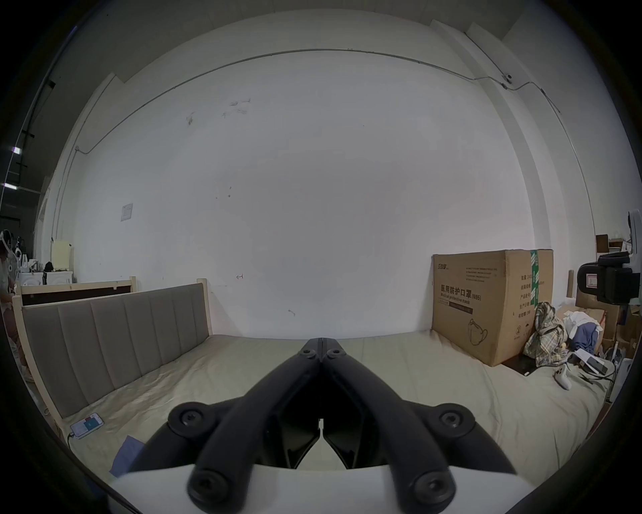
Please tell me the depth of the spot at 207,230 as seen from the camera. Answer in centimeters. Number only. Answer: 117.3
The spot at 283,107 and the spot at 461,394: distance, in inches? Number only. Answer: 78.0
